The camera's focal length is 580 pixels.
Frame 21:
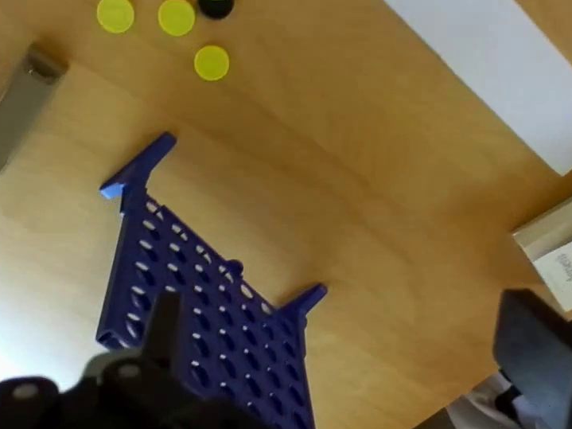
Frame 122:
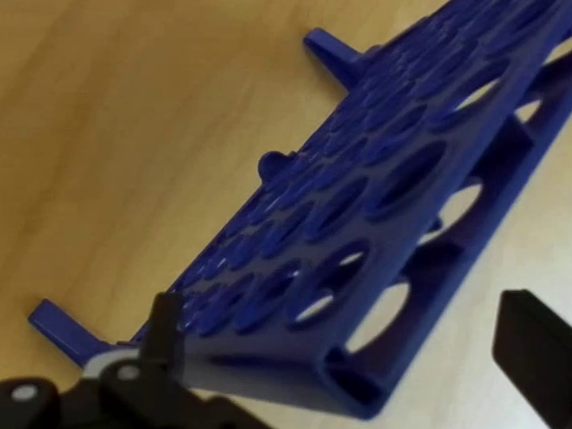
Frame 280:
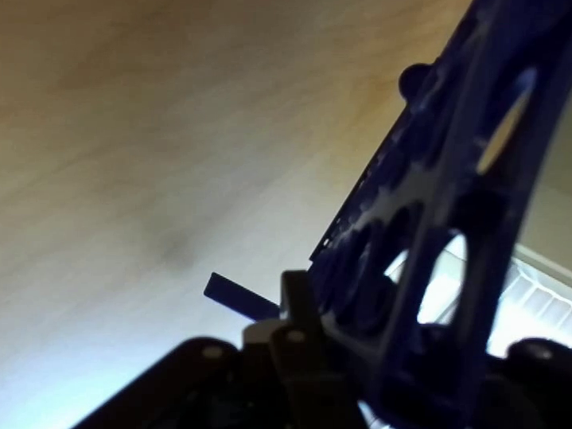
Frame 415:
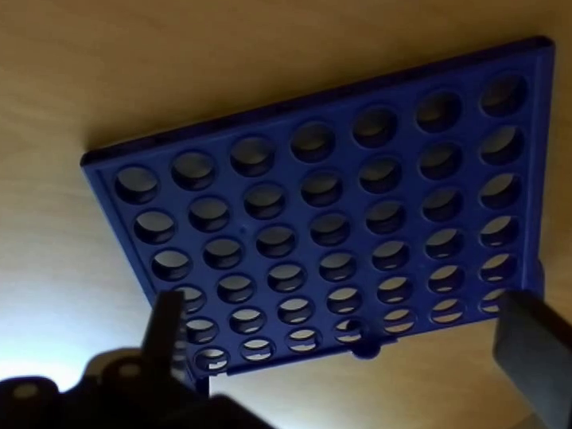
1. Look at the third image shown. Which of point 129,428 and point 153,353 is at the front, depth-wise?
It's point 129,428.
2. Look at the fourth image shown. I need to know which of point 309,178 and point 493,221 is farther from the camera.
Point 493,221 is deeper.
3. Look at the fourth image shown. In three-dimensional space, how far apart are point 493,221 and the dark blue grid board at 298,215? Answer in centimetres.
Somewhere around 14.2 cm.
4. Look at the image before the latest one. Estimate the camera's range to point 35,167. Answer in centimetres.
Point 35,167 sits about 22.3 cm away.
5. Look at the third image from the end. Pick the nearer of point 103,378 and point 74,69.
point 103,378
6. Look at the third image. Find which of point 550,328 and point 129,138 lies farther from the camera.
Probably point 550,328.
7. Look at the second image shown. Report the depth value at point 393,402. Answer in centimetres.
40.4 cm, roughly.
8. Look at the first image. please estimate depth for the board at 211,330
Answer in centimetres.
Close to 50.4 cm.
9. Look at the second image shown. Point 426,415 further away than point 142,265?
yes
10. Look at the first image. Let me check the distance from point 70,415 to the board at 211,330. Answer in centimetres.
Straight line: 40.5 cm.
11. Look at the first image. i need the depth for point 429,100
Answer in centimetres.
I'd estimate 58.4 cm.
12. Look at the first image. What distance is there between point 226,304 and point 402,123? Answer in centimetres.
Looks like 24.9 cm.
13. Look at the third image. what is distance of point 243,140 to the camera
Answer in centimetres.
That's 32.4 cm.
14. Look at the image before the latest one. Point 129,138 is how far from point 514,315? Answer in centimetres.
Roughly 56.5 cm.
